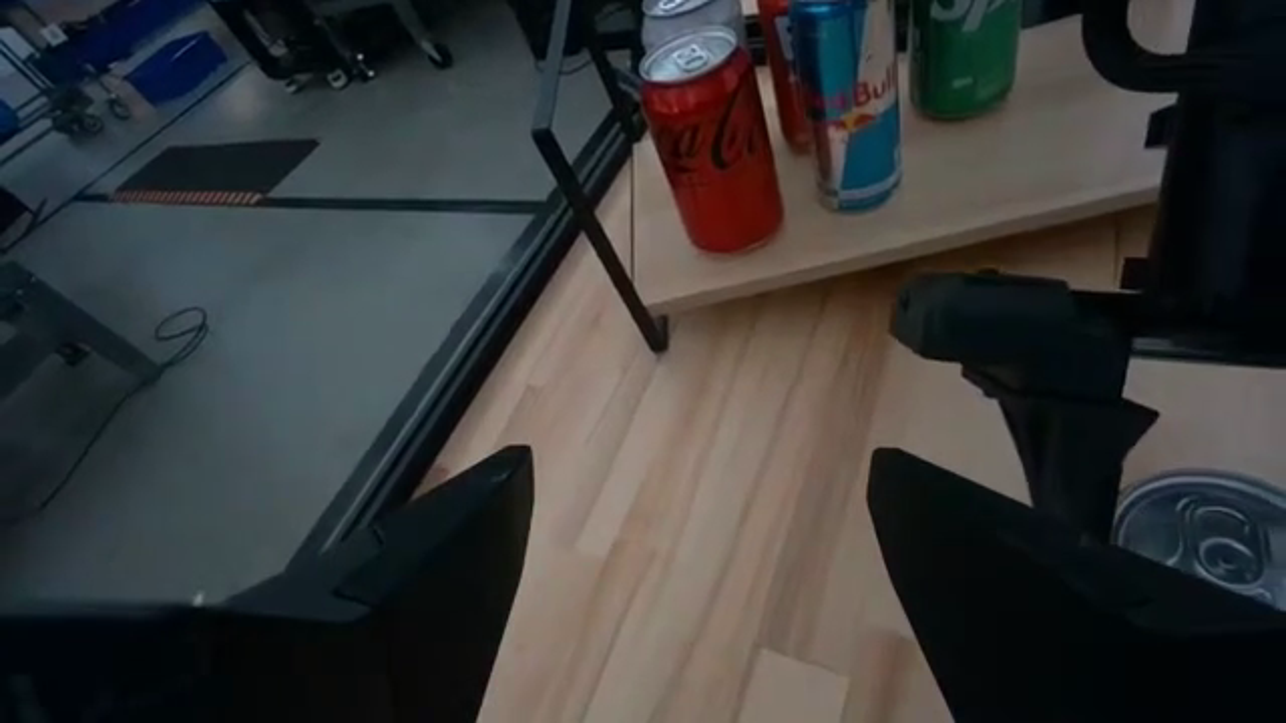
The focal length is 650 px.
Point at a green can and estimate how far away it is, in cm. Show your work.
Location: (967, 31)
Endpoints: (911, 60), (1015, 60)
Span in the image = 1015 − 911 = 104 px
Physical span ≈ 6.3 cm
Distance from the camera = focal length × physical span / span in the image = 650 × 6.3 / 104 = 39.4 cm
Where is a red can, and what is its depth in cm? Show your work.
Location: (704, 107)
Endpoints: (660, 153), (765, 129)
Span in the image = √((765 − 660)² + (153 − 129)²) = 108 px
Physical span ≈ 6.1 cm
Distance from the camera = focal length × physical span / span in the image = 650 × 6.1 / 108 = 36.7 cm
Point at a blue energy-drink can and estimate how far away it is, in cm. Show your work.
Location: (846, 99)
Endpoints: (806, 107), (896, 99)
Span in the image = √((896 − 806)² + (107 − 99)²) = 90 px
Physical span ≈ 4.9 cm
Distance from the camera = focal length × physical span / span in the image = 650 × 4.9 / 90 = 35.4 cm
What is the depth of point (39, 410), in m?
2.42
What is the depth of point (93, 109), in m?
4.46
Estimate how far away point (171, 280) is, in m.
2.81
